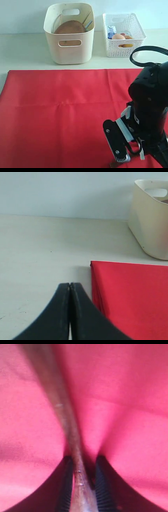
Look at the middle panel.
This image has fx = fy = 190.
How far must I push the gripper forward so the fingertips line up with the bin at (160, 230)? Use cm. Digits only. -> 33.1
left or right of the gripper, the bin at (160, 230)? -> right
